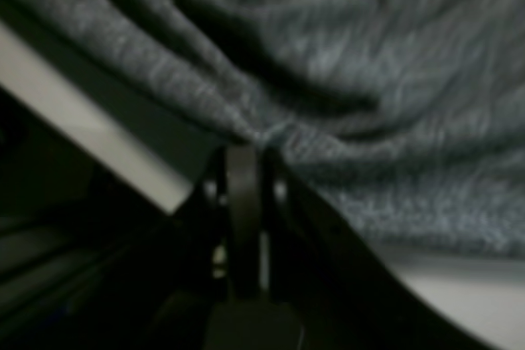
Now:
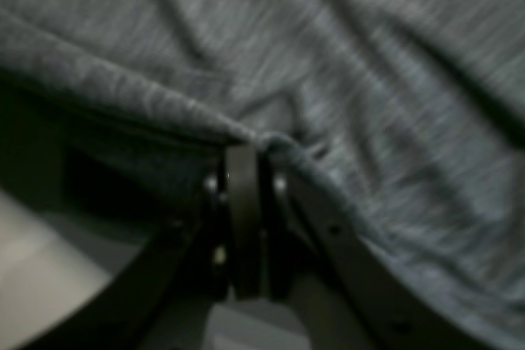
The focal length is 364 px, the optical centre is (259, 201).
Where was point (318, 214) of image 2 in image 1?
on the gripper
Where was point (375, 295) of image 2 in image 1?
on the gripper
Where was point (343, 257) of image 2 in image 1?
on the gripper
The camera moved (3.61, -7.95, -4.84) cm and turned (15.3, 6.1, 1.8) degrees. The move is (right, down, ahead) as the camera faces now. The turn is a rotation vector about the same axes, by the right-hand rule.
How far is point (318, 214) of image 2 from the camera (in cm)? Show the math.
In image 1: it moves with the camera, so can't triangulate
Depth ~ 8.5 cm
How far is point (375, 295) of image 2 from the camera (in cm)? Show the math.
In image 1: it moves with the camera, so can't triangulate
Depth ~ 6.3 cm
